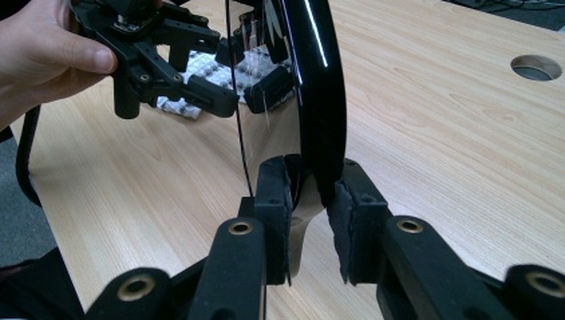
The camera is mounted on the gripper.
[request] Would you say the spot at pixel (x=48, y=47) or the spot at pixel (x=83, y=271) is farther from the camera?
[reply] the spot at pixel (x=83, y=271)
[request] What depth does the camera see the spot at pixel (x=431, y=236) at? No need to be exact.
[reply] ~7 centimeters
[request] depth of the spot at pixel (x=312, y=143)
No need to be exact.
[reply] ~8 centimeters
[request] Estimate the distance from the camera to the spot at pixel (x=58, y=172). No need to be exact.
[reply] ~34 centimeters
[request] Which of the spot at pixel (x=155, y=230) and the spot at pixel (x=83, y=126) is at the greater distance from the camera?
[reply] the spot at pixel (x=83, y=126)
[request] how far apart the spot at pixel (x=83, y=126) and the spot at pixel (x=431, y=236)
No need to be exact.
[reply] ~44 centimeters
